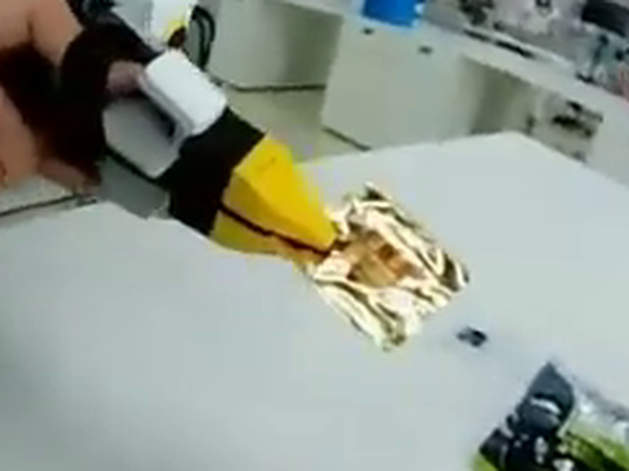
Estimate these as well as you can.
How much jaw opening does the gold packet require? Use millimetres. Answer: 53 mm
